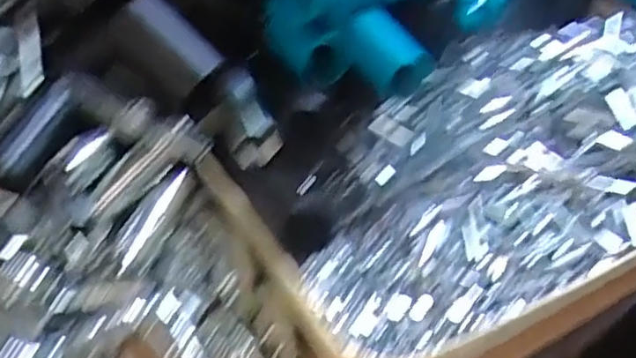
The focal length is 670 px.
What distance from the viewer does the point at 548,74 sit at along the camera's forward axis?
0.418m

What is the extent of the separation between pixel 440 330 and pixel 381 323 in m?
0.030

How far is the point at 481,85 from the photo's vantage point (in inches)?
16.76

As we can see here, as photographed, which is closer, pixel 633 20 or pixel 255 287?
pixel 255 287

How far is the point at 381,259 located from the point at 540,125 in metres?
0.130

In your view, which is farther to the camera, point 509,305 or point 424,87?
point 424,87

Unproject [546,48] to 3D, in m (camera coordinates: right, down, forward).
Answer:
(0.149, -0.085, 0.431)

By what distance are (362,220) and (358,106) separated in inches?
2.89

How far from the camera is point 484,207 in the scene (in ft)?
1.232

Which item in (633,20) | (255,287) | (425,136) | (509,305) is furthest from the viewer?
(633,20)

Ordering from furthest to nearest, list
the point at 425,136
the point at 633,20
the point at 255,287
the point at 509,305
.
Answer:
the point at 633,20, the point at 425,136, the point at 255,287, the point at 509,305

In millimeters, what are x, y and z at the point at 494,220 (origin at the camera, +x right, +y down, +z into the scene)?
(99, 23, 369)

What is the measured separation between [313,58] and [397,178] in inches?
3.40

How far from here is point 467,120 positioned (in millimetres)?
416

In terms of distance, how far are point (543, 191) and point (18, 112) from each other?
324 millimetres

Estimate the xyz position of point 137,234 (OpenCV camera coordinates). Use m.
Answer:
(-0.102, 0.032, 0.388)

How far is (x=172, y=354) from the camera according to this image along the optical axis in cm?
35.7

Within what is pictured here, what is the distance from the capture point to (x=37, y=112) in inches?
16.64

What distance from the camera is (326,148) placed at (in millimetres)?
410

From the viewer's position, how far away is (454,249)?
1.188 feet

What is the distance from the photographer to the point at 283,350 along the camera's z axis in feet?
1.153

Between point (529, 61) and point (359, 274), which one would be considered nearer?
point (359, 274)
